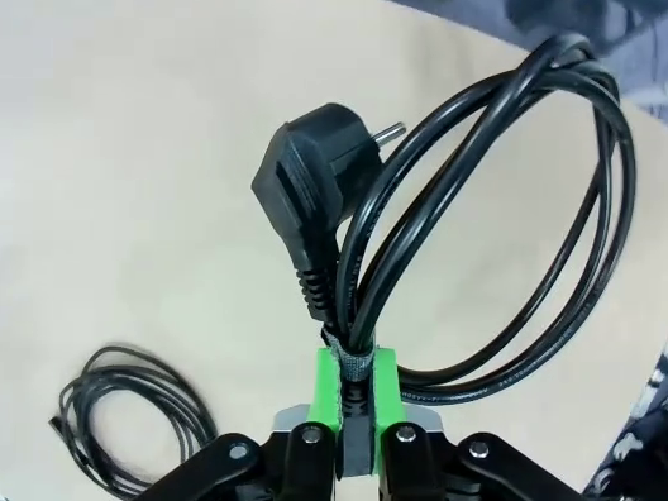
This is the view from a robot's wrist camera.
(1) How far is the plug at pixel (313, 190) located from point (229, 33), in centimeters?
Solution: My estimate is 22.1 centimeters.
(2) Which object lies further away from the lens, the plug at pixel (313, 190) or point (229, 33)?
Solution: Probably point (229, 33).
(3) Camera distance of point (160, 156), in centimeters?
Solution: I'd estimate 31.1 centimeters.
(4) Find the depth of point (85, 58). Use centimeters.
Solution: Depth: 29.5 centimeters.
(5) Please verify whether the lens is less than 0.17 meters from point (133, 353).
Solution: no
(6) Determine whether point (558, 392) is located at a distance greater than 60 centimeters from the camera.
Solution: no
